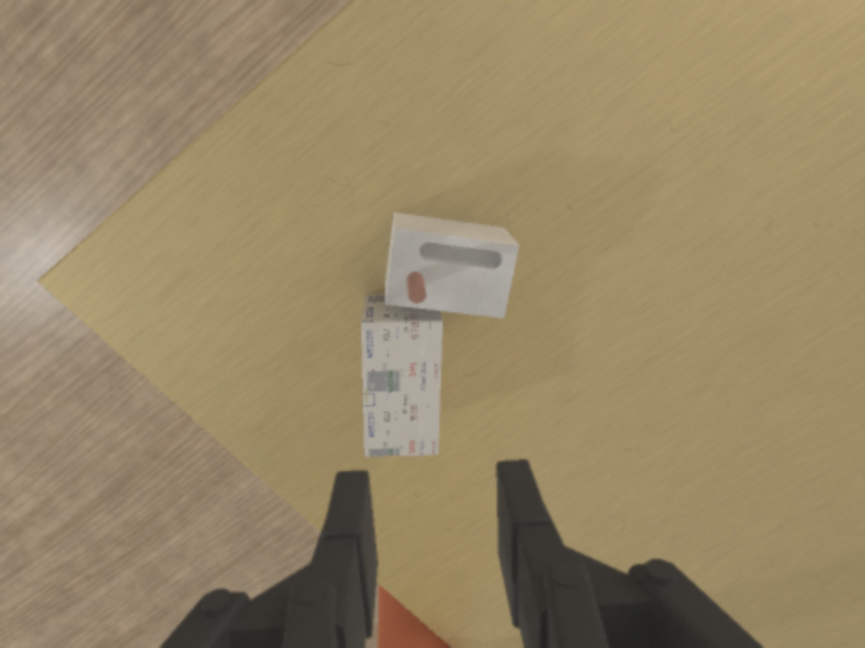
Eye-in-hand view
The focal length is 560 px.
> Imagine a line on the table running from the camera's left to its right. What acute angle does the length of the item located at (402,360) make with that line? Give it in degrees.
89°
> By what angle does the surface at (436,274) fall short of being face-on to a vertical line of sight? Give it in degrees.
0°
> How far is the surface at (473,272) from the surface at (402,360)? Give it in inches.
3.0 inches
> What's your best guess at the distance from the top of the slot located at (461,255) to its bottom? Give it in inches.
0.3 inches
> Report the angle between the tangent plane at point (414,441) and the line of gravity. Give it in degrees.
90°
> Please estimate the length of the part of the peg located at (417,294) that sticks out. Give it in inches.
1.2 inches
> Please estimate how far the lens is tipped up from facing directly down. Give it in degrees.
22°
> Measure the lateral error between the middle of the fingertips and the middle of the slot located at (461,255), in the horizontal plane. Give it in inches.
1.4 inches
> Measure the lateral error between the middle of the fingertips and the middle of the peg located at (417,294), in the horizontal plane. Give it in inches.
0.8 inches
